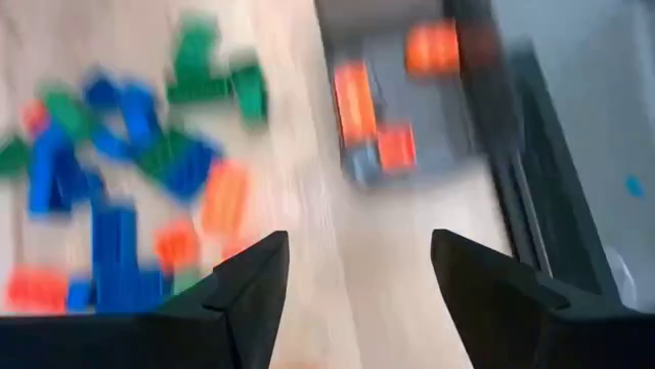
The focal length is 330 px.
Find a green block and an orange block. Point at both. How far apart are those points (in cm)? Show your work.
Green block: pixel (14, 152), depth ≈ 34.6 cm
Orange block: pixel (358, 129), depth ≈ 29.7 cm
Gap across the image ≈ 35.9 cm
Depth gap = 34.6 − 29.7 = 4.9 cm
Total distance = √(gap across the image² + depth gap²) = √(35.9² + 4.9²) = 36.2 cm
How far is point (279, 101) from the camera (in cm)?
33.6
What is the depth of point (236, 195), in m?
0.320
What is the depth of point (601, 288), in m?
0.286
